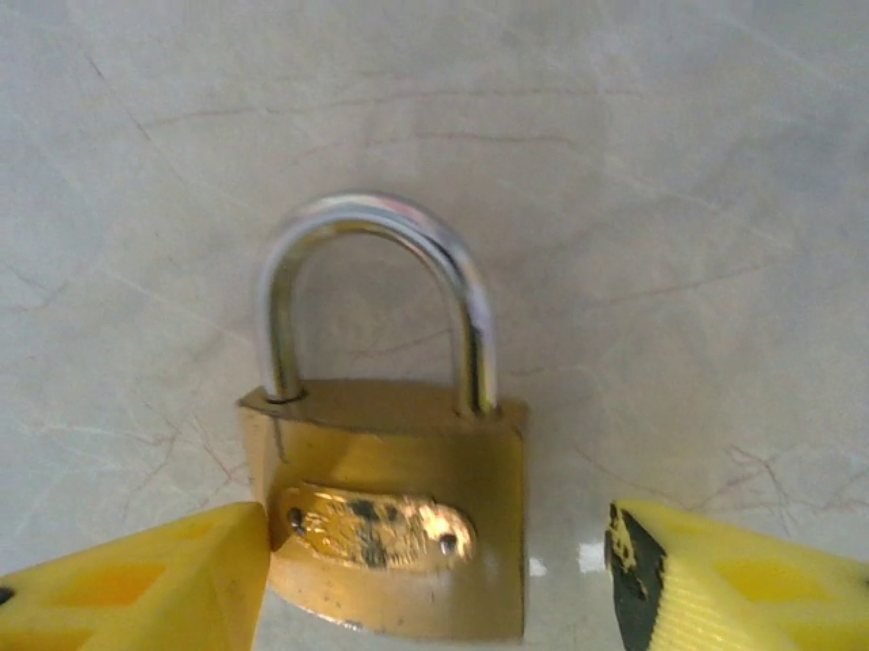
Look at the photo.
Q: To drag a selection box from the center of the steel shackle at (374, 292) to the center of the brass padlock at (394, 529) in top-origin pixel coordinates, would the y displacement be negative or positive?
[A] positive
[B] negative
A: [A] positive
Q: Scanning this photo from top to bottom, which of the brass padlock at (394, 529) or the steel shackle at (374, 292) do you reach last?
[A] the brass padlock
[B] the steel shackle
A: [A] the brass padlock
